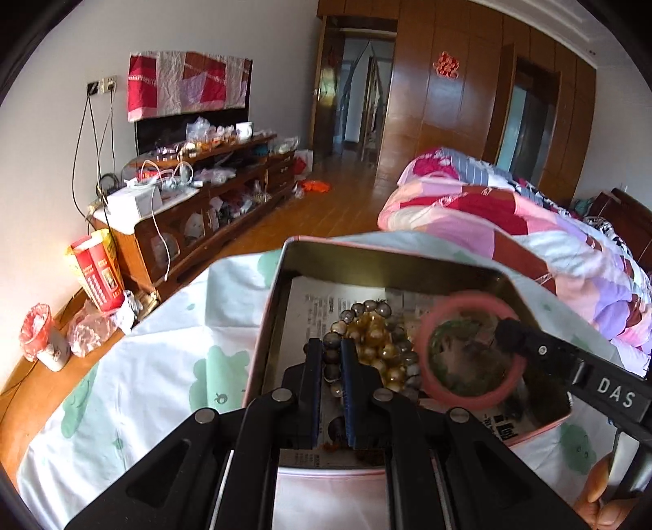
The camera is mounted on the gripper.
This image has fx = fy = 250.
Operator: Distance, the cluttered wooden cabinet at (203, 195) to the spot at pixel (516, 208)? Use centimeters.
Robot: Roughly 122.5 centimeters in a straight line.
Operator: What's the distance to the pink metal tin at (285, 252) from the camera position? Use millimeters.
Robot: Depth: 165 millimeters.
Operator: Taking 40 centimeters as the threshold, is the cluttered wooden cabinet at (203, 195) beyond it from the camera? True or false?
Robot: True.
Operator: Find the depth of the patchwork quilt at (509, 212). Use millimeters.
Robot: The depth is 579 millimeters.
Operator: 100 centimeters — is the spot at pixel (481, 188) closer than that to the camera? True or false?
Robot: True.
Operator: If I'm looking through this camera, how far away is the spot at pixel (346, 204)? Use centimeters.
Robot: Approximately 195.5 centimeters.
